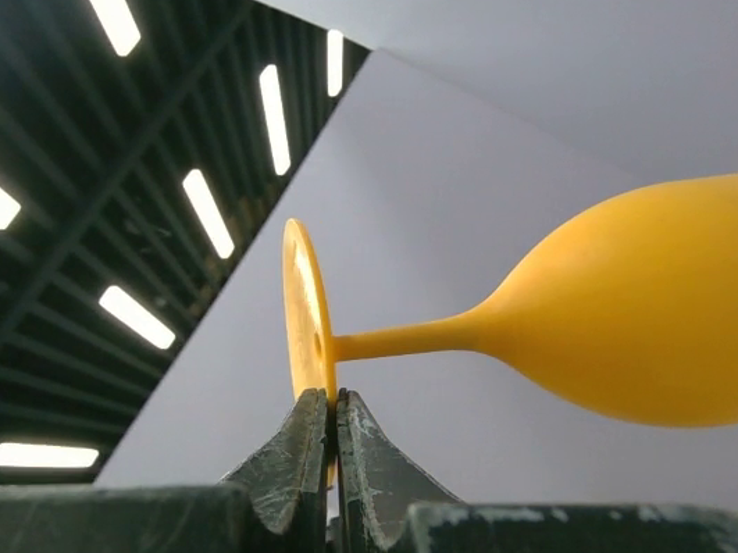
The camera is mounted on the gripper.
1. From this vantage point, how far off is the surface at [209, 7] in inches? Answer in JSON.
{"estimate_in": 97.0}
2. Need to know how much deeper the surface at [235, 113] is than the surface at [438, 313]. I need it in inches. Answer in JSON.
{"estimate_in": 85.0}
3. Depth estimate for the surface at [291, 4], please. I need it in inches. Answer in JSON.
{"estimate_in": 37.0}
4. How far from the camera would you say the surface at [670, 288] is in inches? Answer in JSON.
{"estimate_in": 6.2}
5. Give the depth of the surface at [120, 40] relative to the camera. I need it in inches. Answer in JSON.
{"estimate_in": 78.7}
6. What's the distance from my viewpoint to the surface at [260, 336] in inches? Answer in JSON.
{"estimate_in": 36.0}
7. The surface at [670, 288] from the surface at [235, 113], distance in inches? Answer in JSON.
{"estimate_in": 123.4}
